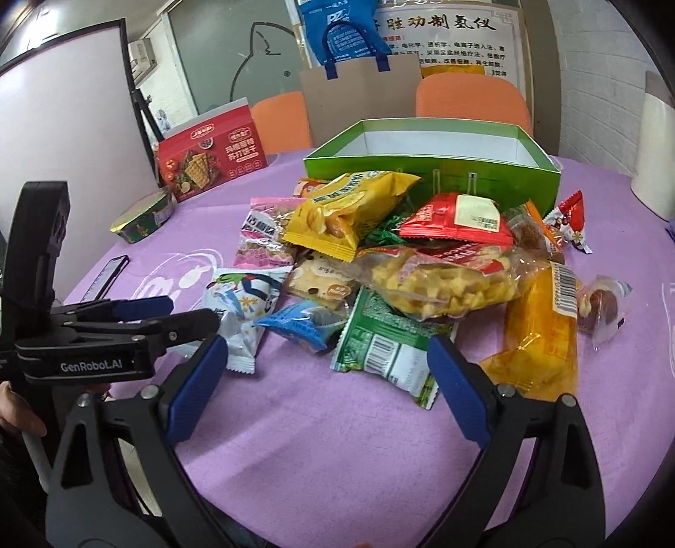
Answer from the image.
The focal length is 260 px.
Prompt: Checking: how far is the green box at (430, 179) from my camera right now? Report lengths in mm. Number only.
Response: 226

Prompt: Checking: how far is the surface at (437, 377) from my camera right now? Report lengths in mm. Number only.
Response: 95

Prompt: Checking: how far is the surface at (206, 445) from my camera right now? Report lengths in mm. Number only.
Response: 125

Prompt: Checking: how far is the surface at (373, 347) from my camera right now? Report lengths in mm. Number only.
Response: 137

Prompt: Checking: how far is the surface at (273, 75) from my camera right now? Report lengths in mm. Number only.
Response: 1008

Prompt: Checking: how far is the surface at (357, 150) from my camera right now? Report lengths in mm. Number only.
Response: 397

